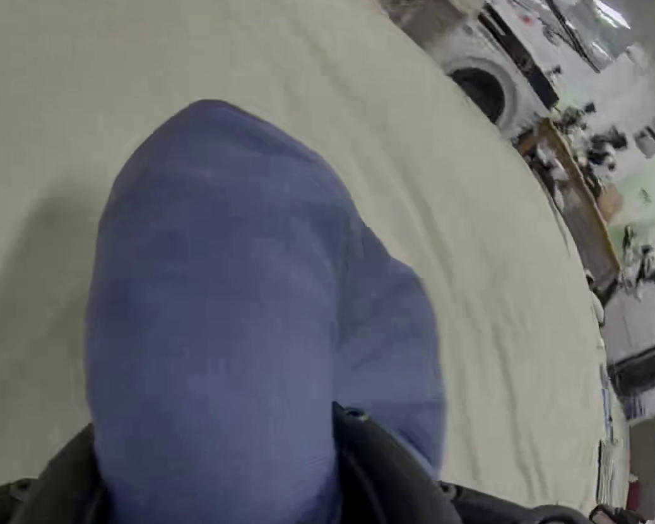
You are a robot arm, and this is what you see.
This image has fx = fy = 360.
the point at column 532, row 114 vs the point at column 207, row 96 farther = point at column 532, row 114
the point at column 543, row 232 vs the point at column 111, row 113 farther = point at column 543, row 232
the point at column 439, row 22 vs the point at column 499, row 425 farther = point at column 439, row 22
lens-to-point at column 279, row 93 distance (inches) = 10.7
